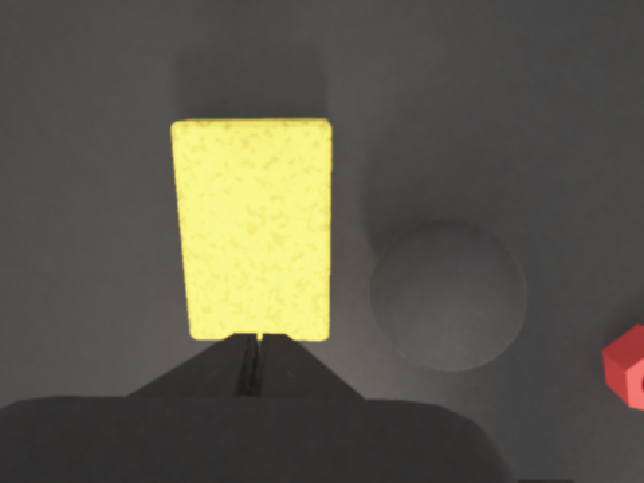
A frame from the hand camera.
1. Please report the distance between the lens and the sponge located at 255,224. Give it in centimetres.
17.1 cm
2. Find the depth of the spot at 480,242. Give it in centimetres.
15.8 cm
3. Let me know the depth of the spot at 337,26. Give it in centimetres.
17.2 cm
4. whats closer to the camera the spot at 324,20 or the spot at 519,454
the spot at 324,20
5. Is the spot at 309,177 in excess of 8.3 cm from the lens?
yes
